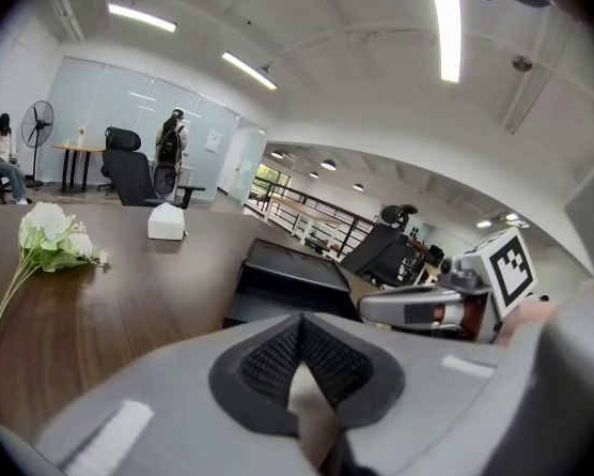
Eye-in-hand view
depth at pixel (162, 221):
0.3 meters
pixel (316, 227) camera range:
3.3 meters
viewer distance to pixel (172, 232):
0.4 meters
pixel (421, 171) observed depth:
2.1 meters
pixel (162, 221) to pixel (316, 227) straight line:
3.1 meters
